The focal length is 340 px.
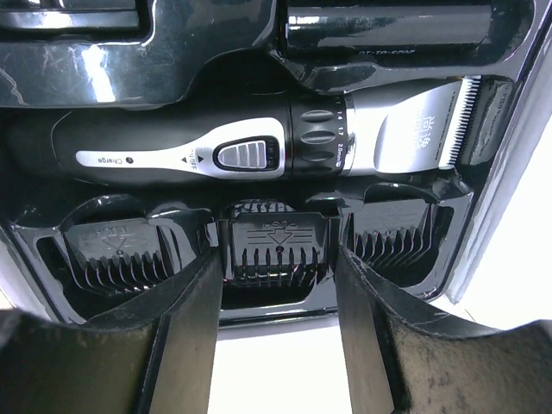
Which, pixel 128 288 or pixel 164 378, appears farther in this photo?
pixel 128 288

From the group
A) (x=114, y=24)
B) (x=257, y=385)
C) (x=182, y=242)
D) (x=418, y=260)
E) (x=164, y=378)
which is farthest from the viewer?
(x=257, y=385)

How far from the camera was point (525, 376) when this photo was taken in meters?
0.03

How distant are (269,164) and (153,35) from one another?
0.178 feet

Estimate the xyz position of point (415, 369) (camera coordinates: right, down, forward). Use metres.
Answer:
(0.022, 0.026, 0.056)

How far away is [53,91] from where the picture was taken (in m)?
0.10

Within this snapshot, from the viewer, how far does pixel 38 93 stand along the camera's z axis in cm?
10.0

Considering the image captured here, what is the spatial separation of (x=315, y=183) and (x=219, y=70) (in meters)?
0.06

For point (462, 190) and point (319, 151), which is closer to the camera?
point (319, 151)

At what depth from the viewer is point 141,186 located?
0.13 m

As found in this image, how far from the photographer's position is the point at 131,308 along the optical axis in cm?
7.9

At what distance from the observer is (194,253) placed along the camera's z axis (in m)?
0.15

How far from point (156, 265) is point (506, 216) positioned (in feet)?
0.51

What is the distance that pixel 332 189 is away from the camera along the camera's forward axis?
0.459 ft

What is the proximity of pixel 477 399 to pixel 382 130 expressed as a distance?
3.99 inches

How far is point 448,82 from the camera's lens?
12.6 cm

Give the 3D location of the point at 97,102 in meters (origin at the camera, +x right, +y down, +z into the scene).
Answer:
(-0.058, -0.034, 0.104)

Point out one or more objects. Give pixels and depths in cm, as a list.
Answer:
- hair clipper (260, 150): 12.1 cm
- black insert (104, 73): 10.0 cm
